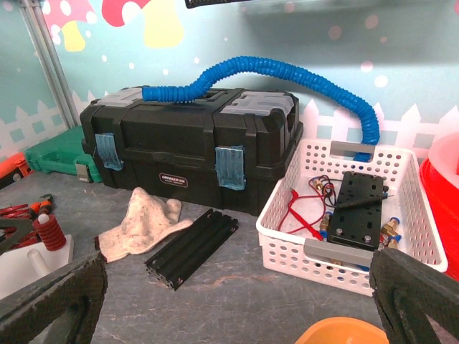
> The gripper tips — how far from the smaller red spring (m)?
0.418
